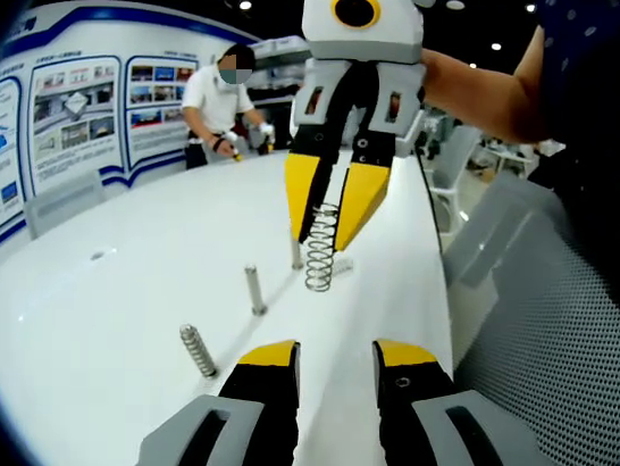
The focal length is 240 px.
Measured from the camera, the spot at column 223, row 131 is 137.7 centimetres away.
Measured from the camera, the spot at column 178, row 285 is 28.7 centimetres away.
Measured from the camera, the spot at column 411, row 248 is 36.2 centimetres away.
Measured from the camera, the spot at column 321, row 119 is 13.1 centimetres away.
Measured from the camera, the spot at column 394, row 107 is 12.3 centimetres away.
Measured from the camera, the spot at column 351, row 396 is 15.6 centimetres away.
